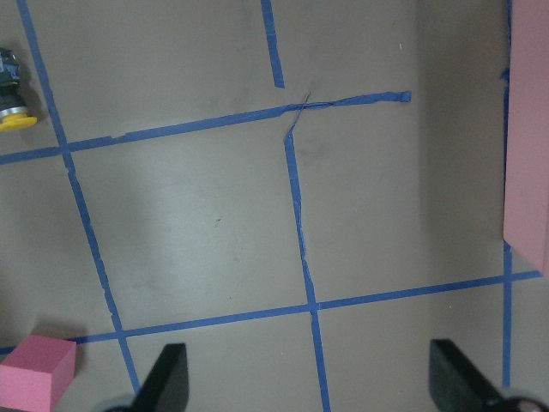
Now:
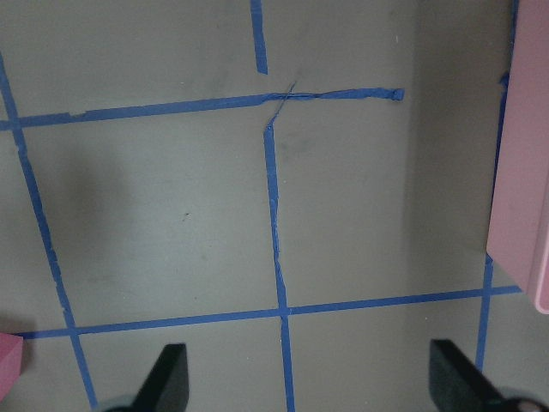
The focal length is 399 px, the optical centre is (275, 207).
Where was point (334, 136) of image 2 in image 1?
[349, 139]
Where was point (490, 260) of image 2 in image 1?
[508, 247]
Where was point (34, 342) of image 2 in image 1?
[86, 346]
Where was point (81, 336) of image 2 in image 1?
[127, 339]
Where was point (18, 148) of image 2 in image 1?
[68, 170]
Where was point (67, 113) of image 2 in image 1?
[109, 136]
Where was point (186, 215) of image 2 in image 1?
[218, 220]
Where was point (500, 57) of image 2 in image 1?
[500, 55]
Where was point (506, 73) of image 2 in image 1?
[506, 69]
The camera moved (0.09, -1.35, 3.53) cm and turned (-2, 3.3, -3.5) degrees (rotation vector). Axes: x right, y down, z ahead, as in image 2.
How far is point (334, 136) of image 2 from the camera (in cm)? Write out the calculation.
Match in image 1: (349, 139)
Lens distortion: small
Without the rotation = (349, 139) rotated by (2, -3.3, 3.5) degrees = (330, 129)
Parallax in y = 129 - 136 = -7 px, too small to triangulate
Depth by eye ≈ 39.9 cm
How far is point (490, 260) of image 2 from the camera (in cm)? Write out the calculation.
Match in image 1: (508, 247)
Lens distortion: small
Without the rotation = (508, 247) rotated by (2, -3.3, 3.5) degrees = (475, 245)
Parallax in x = 475 - 490 = -15 px
Pixels from centre = 475 - 275 = 200 px
Depth = (focal length × move right - pixels from centre × move ahead) / parallax = (399 × 0.09 - 200 × 3.53) / (-15) = (35.91 - 706) / (-15) = -670.09 / (-15) = 44.7 cm
